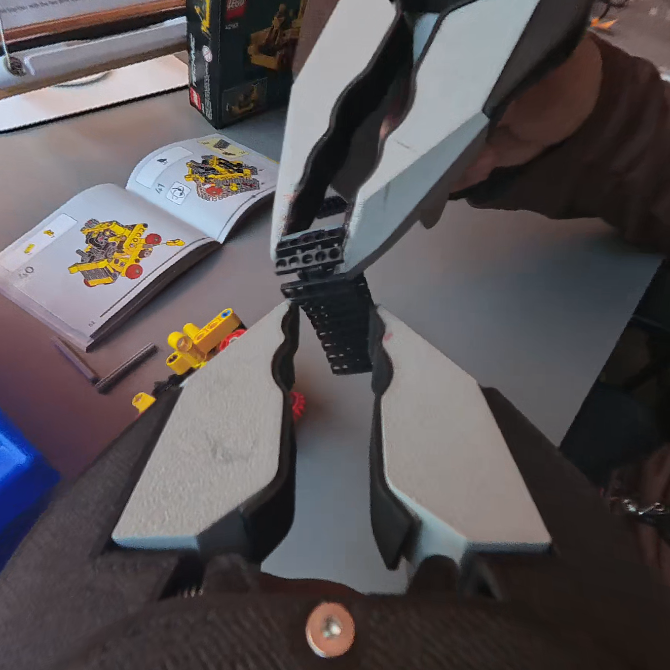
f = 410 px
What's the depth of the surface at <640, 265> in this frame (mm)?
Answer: 362 mm
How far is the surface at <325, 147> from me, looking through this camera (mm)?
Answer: 135 mm
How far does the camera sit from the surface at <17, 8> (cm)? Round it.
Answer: 29 cm
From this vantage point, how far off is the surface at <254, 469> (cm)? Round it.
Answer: 7 cm
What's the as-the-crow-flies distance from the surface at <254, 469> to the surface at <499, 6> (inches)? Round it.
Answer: 6 in
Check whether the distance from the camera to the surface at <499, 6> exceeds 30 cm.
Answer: no
